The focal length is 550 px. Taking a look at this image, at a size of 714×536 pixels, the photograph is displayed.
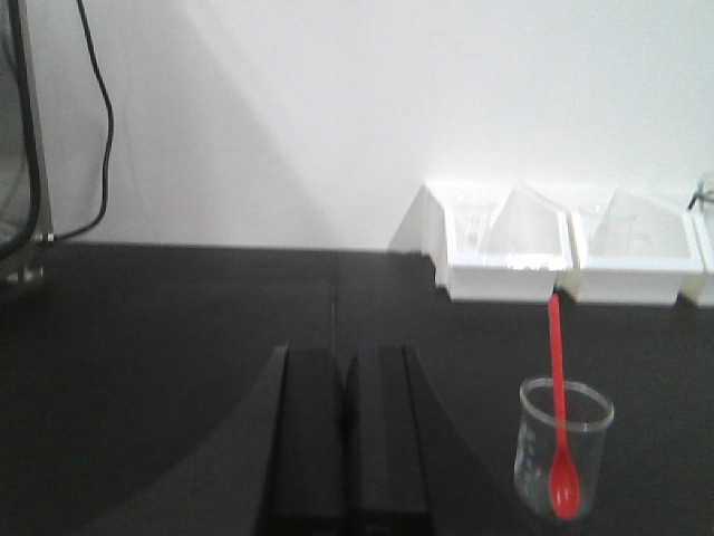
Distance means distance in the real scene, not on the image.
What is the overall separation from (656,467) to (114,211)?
30.73 inches

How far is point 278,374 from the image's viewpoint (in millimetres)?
104

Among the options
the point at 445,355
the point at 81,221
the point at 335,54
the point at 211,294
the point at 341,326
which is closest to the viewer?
the point at 445,355

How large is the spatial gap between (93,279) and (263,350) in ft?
1.008

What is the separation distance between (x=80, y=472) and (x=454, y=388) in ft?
1.019

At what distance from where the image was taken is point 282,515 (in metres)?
0.073

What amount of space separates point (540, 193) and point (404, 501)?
859 millimetres

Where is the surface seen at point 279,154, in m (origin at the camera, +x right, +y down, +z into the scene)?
(-0.099, -0.137, 0.854)

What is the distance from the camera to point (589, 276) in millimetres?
695

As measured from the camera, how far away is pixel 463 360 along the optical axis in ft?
1.829

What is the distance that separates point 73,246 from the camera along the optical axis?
2.833 feet

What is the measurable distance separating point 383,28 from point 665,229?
477 mm

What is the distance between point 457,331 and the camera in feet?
2.035

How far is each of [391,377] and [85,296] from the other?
666mm

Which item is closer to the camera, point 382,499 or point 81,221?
point 382,499

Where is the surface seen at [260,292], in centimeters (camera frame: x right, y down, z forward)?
(-10.7, 6.4, 71.1)

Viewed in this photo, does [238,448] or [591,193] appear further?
[591,193]

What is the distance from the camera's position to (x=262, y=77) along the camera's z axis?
2.696ft

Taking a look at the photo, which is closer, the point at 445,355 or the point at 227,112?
the point at 445,355

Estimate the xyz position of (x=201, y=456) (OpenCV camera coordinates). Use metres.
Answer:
(-0.020, 0.030, 0.079)

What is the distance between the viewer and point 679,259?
68.6 centimetres

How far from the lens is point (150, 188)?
86.3 cm

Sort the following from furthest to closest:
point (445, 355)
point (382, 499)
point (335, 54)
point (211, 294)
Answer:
1. point (335, 54)
2. point (211, 294)
3. point (445, 355)
4. point (382, 499)
